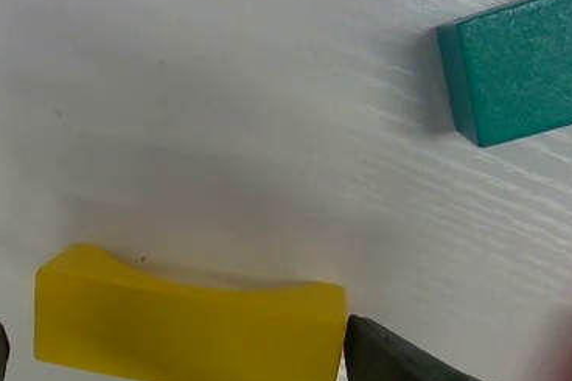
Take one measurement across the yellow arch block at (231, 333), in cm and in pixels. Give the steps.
Actual size ≈ 7.4 cm
Edge pixels: (35, 302), (339, 351)
Size in the image = sqrt((339 - 35)^2 + (351 - 302)^2) = 308 px
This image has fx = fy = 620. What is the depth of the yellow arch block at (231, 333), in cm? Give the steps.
Depth = focal length * actual size / size in the image = 620 * 7.4 / 308 = 14.9 cm
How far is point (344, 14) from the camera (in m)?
0.14
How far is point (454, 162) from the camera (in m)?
0.14
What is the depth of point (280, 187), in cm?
15.5
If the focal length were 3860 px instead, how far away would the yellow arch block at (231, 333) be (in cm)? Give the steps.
Depth = focal length * actual size / size in the image = 3860 * 7.4 / 308 = 92.7 cm
